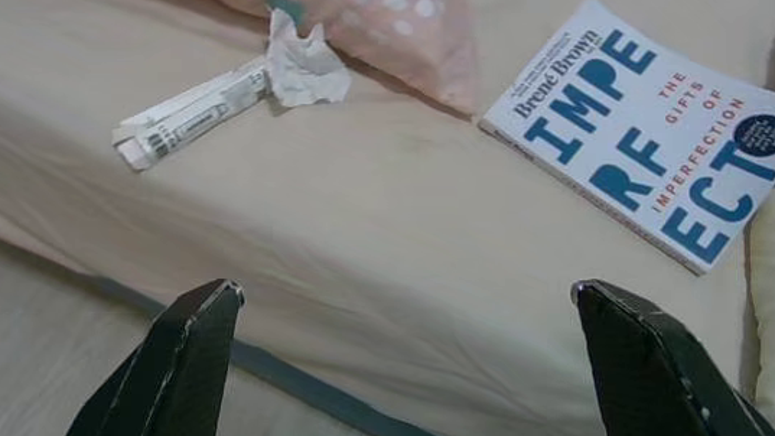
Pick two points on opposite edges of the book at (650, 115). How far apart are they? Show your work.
Actual size ~ 20.3 cm
Edges: (545, 45), (768, 194)
Size in pixels = sqrt((768 - 545)**2 + (194 - 45)**2) = 268 px
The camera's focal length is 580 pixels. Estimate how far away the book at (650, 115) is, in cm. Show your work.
Depth = focal length * actual size / size in pixels = 580 * 20.3 / 268 = 43.9 cm
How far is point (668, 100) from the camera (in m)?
0.472
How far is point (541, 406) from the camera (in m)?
0.398
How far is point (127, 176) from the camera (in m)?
0.429
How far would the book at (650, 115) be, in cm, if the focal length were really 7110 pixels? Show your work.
Depth = focal length * actual size / size in pixels = 7110 * 20.3 / 268 = 538.6 cm
